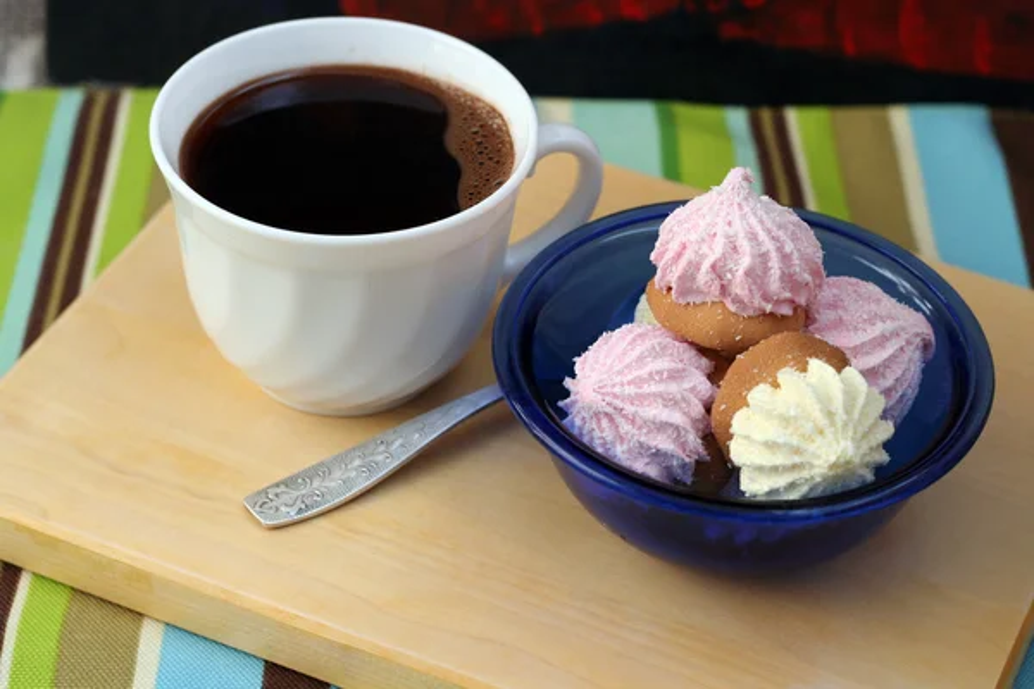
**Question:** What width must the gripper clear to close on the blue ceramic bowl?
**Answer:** 4.4 inches

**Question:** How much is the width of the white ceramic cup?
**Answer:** 3.7 inches

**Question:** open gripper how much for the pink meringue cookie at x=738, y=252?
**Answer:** 1.5 inches

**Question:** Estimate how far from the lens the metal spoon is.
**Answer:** 19.8 inches

